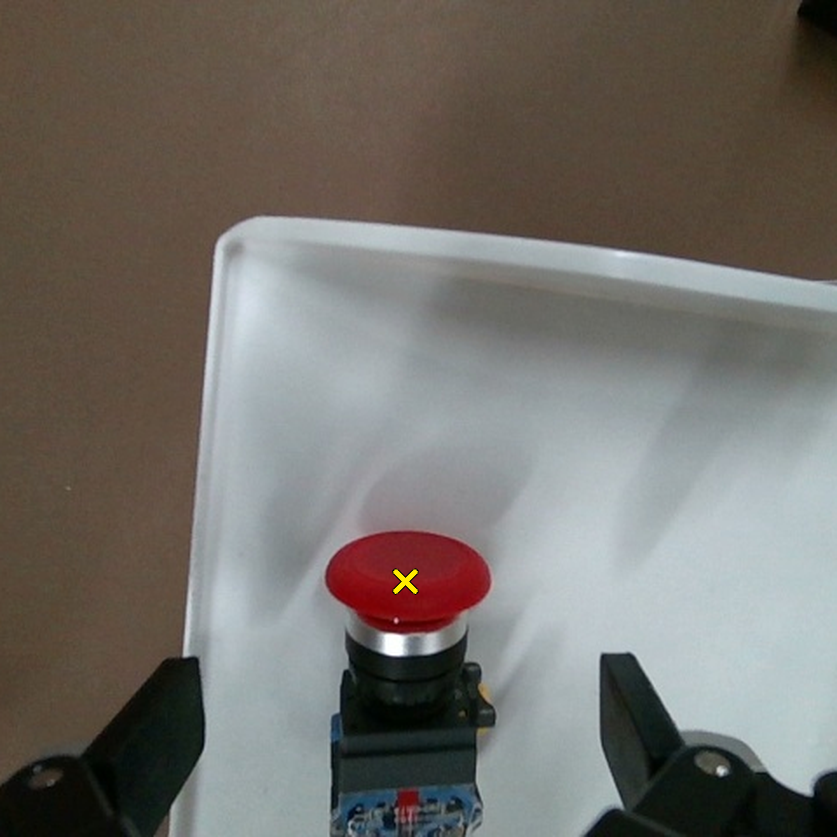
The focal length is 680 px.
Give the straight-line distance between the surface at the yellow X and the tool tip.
22 mm.

